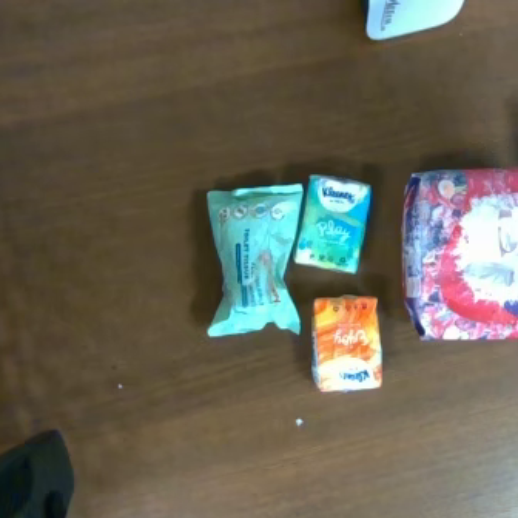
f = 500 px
Suppose this photo were printed on window glass so it reads correctly from indoors. Seen from indoors, is the pale green packet @ (253, 213) to the right or left of the orange packet @ (346, 321)?
[a] right [b] left
b
If y grows downward from the top of the photo, does the pale green packet @ (253, 213) have a bigger y than the orange packet @ (346, 321)?
[a] yes [b] no
b
After mirroring the image top-to-bottom, which would appear higher, the orange packet @ (346, 321) or the pale green packet @ (253, 213)?
[a] the orange packet [b] the pale green packet
a
In the camera image, the orange packet @ (346, 321) is absent from which side of the pale green packet @ (253, 213): left or right?
[a] left [b] right
a
